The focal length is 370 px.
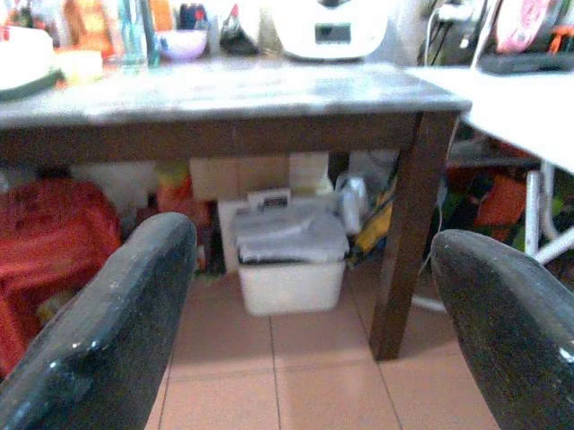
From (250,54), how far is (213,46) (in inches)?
5.33

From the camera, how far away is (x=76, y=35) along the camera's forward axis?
97.6cm

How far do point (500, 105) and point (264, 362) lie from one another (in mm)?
819

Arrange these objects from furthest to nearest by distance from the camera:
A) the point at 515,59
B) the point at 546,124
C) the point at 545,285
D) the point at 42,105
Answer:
the point at 515,59 > the point at 42,105 > the point at 546,124 > the point at 545,285

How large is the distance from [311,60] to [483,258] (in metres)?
0.918

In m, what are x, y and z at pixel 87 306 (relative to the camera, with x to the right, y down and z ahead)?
(-0.034, 0.016, 0.061)

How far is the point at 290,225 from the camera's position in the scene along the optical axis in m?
1.062

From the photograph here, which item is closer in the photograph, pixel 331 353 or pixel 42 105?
pixel 42 105

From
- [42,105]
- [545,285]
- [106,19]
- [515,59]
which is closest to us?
[545,285]

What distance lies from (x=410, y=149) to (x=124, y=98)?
49.5cm

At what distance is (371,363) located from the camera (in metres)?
0.982

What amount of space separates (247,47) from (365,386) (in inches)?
38.17

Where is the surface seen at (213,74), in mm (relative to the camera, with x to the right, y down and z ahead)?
(-163, -297, 767)

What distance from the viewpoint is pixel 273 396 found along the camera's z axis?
90.8 cm

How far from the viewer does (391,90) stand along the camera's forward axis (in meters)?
0.631

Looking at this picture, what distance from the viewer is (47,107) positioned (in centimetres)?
54.3

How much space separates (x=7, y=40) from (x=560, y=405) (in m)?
0.933

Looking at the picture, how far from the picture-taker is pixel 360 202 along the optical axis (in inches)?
46.24

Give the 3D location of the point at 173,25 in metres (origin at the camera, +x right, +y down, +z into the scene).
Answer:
(-0.334, -0.542, 1.033)

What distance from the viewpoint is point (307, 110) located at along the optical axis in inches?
21.73

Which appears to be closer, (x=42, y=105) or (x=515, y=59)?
(x=42, y=105)

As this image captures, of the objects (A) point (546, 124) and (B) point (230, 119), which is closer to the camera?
(A) point (546, 124)

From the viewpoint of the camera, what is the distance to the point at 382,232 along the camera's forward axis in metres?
1.123
